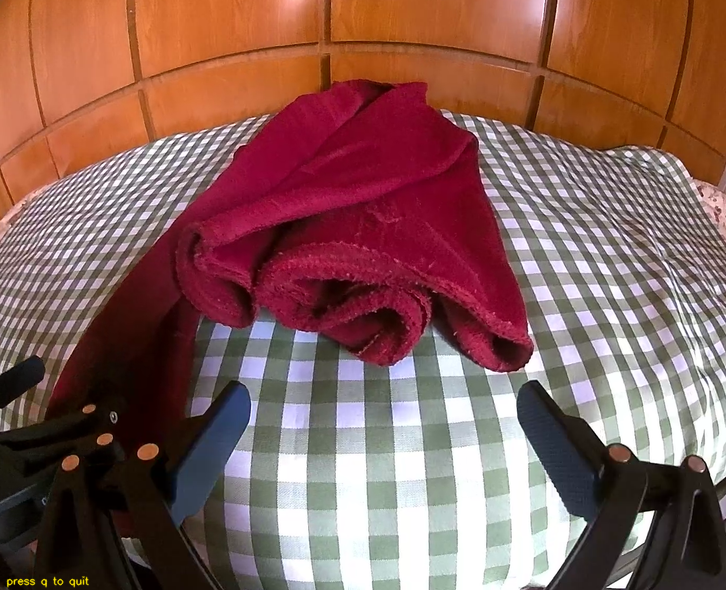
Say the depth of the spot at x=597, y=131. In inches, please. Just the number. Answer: 20.4
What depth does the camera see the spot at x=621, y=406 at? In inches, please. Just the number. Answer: 7.1
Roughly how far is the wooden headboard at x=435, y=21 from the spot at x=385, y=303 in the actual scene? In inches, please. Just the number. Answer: 20.7
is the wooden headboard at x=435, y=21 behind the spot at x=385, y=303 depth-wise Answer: Yes.
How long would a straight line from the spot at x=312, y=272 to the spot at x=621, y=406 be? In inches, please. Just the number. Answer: 9.8
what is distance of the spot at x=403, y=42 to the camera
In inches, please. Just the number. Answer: 16.9
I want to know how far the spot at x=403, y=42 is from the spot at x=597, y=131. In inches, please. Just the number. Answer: 18.6
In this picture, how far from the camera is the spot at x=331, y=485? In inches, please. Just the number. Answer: 6.5
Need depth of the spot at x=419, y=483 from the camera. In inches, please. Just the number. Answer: 6.5
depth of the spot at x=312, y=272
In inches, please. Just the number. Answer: 7.0
